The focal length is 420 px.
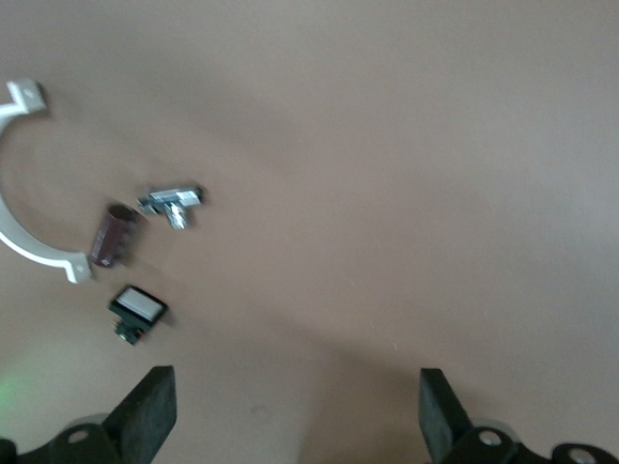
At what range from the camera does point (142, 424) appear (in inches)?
4.92

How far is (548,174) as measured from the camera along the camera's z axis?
1.138ft

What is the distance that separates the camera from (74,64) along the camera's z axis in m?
0.38

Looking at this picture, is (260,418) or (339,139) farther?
(260,418)

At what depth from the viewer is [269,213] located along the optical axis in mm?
398

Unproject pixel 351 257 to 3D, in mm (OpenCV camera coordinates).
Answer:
(41, 24, 401)

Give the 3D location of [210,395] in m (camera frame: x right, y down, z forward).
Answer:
(-0.117, 0.192, 0.488)

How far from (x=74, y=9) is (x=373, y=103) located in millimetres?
271

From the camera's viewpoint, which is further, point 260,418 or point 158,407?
point 260,418

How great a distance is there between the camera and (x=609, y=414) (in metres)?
0.42

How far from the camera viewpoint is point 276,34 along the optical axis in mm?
344

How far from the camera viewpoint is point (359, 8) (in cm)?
32.8

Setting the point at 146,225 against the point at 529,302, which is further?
the point at 146,225

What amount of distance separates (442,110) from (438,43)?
52mm

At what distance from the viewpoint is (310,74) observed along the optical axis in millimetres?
350

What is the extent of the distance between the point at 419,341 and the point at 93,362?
1.252 feet

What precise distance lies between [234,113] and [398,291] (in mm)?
227

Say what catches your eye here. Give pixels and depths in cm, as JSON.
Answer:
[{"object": "white curved clip", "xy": [9, 214], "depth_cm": 44.4}, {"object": "brown cylinder", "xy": [112, 235], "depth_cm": 41.1}]
